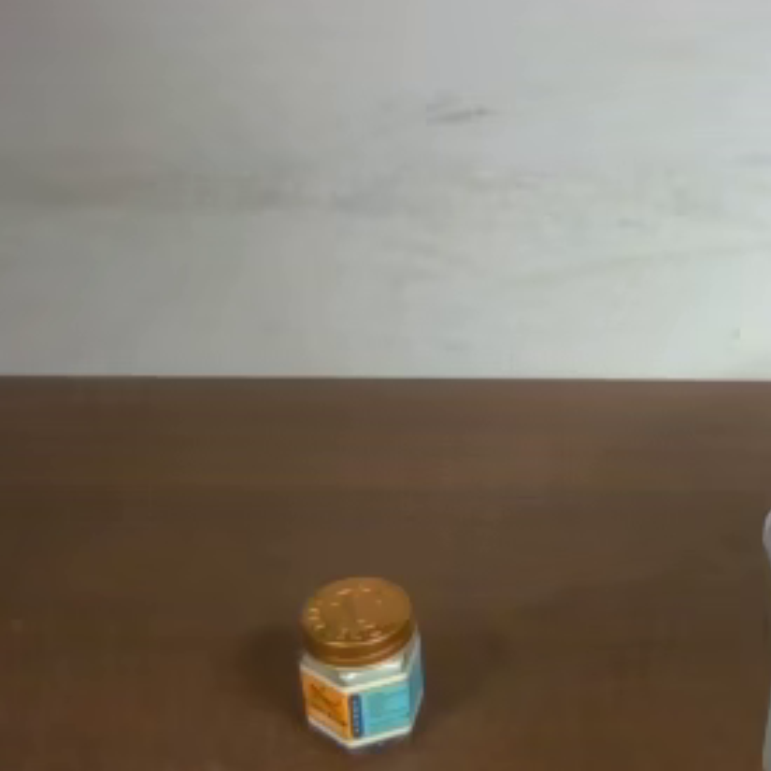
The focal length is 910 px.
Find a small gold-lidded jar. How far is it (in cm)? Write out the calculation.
Pixel: (363, 640)
Edges: (361, 578), (361, 747)
Size in the image = 747 - 578 = 169 px
True size ≈ 6.1 cm
Distance = focal length × true size / size in the image = 910 × 6.1 / 169 = 32.8 cm
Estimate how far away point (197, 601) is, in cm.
41.4
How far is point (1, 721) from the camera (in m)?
0.346
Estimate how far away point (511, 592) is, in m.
0.423
